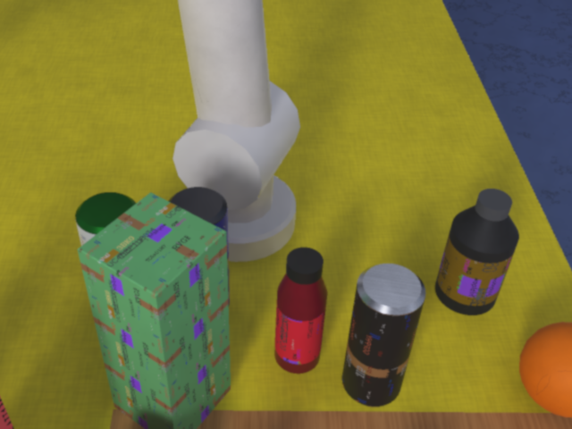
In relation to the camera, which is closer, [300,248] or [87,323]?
[300,248]

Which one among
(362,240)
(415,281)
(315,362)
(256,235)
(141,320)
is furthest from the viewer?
(362,240)

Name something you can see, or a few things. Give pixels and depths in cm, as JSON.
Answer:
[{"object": "box", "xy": [161, 313], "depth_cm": 45.4}, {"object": "can", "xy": [382, 332], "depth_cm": 53.7}, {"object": "bottle", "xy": [300, 312], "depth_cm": 57.4}]

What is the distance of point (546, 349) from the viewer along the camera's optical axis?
58.4 centimetres

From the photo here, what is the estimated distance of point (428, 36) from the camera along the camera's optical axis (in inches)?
43.71

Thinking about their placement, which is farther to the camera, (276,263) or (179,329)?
(276,263)

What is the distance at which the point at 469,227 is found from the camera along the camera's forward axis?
639 mm

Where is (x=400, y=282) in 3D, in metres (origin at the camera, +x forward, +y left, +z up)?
(0.540, -0.089, -0.053)

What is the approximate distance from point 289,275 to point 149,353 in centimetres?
13.1

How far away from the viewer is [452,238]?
65.4cm

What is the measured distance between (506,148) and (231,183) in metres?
0.410

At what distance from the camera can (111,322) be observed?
0.502 meters

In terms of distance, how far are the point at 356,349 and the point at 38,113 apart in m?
0.575

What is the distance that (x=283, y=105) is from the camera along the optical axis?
69.3 centimetres

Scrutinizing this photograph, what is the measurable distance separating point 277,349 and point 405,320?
14.5 cm

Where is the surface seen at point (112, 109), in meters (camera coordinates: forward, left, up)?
(0.930, 0.234, 0.141)

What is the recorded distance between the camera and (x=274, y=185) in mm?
773

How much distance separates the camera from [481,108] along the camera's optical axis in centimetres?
96.3
